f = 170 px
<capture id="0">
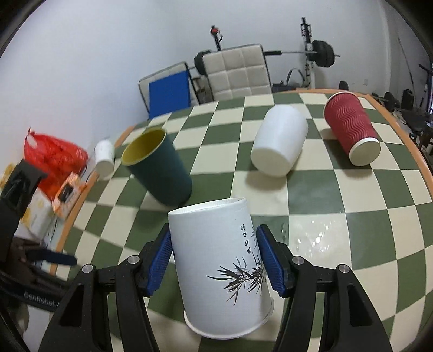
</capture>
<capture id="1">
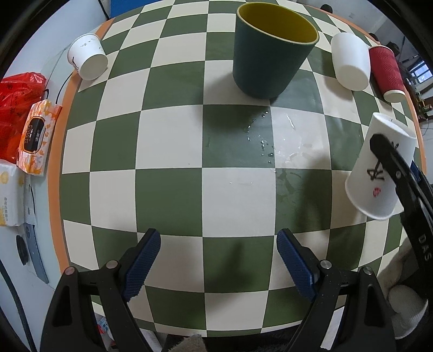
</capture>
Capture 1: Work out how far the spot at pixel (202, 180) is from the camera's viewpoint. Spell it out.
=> Eighteen centimetres.
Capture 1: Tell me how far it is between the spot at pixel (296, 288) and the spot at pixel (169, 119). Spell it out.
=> Twenty-seven centimetres.
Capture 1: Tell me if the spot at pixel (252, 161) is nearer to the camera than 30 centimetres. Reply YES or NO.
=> YES.
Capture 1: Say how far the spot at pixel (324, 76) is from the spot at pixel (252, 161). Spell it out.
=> Twenty centimetres.
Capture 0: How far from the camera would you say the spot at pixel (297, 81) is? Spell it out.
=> One hundred sixty centimetres.
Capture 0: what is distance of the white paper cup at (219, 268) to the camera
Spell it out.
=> Eight centimetres.
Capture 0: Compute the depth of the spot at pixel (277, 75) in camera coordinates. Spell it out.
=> One hundred sixty-three centimetres.
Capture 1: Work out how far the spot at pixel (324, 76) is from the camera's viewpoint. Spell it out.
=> Eighteen centimetres.
